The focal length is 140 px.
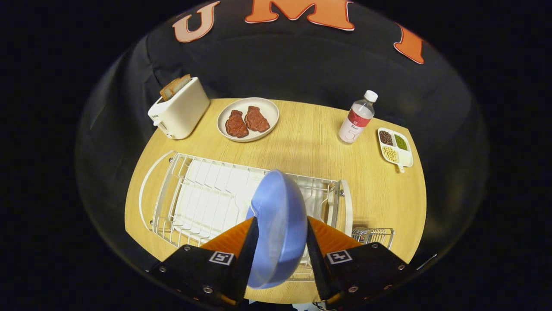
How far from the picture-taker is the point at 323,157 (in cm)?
35.5

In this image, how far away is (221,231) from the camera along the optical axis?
0.264 m

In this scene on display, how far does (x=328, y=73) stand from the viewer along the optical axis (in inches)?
14.81

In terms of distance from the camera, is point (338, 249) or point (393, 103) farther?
point (393, 103)

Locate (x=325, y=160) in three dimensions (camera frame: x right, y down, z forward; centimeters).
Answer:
(11.7, -0.1, 35.1)

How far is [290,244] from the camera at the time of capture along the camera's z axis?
0.290 ft

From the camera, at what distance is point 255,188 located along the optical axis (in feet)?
1.010

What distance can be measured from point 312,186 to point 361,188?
0.448ft

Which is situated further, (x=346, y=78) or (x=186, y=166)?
(x=346, y=78)

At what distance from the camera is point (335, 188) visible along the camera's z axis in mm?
252

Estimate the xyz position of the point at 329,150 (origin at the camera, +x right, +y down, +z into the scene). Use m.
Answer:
(0.132, -0.034, 0.367)

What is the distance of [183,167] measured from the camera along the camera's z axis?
0.333 m

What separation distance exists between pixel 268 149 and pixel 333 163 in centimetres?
17.5

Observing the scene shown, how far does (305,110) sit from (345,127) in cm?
16.9

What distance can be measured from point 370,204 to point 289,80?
53.3cm

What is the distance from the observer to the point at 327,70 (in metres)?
0.365

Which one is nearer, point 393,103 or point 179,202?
point 179,202

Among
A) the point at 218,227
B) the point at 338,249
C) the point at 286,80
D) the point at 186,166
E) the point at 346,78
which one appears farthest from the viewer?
the point at 286,80

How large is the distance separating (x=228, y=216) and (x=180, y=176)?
189 millimetres

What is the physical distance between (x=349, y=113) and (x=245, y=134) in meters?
0.281

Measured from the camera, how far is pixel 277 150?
14.47 inches

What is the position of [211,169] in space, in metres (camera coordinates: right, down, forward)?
(-0.176, 0.023, 0.330)

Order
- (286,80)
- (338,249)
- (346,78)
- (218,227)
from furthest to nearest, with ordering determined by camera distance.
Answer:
(286,80), (346,78), (218,227), (338,249)
